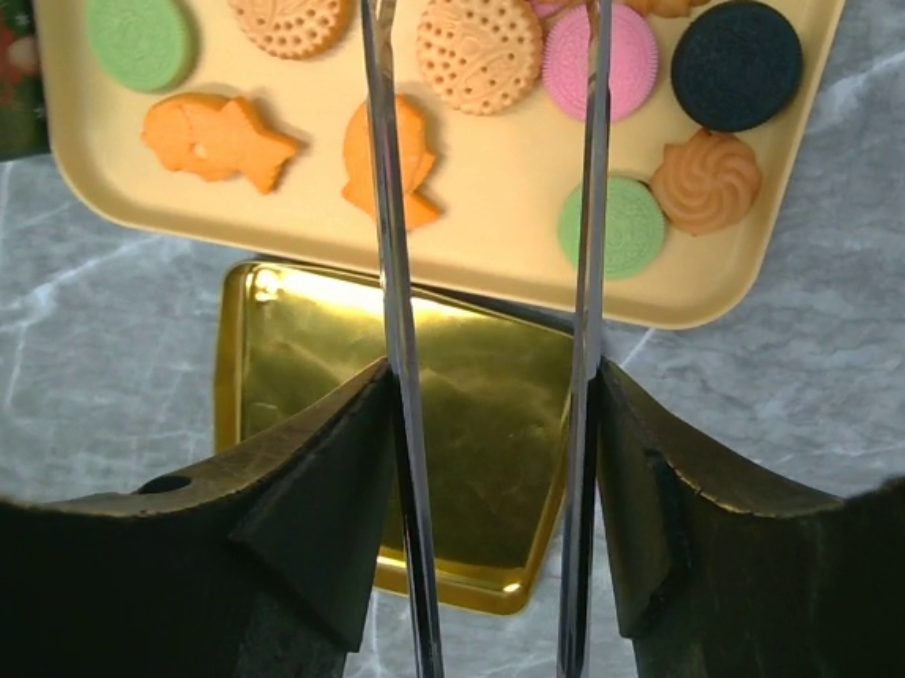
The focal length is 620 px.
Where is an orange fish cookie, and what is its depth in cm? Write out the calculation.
Pixel: (215, 137)
Edges: (146, 120), (293, 155)
Size in the image = √((293 − 146)² + (155 − 120)²) = 151 px
Actual size ≈ 6.1 cm
Distance = focal length × actual size / size in the image = 620 × 6.1 / 151 = 25.0 cm
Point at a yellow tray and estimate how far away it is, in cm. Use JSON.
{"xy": [502, 180], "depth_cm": 26.1}
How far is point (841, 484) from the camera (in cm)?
29.8
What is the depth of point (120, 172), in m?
0.28
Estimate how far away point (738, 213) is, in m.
0.25
